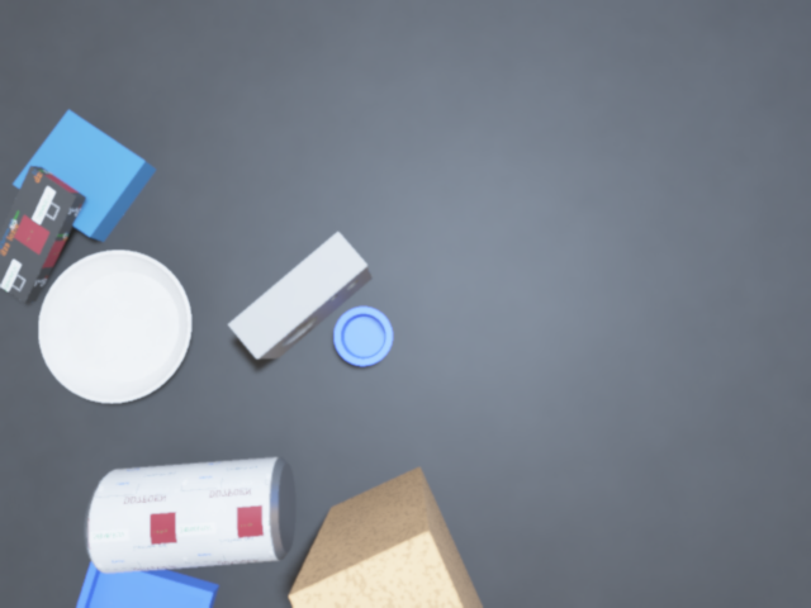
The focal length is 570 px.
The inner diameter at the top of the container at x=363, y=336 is 33 mm.
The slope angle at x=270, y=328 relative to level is 0°.
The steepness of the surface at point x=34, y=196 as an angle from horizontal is 16°.
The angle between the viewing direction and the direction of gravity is 5°.
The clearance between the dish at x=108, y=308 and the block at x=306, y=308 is 41 mm.
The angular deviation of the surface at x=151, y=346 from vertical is 90°.
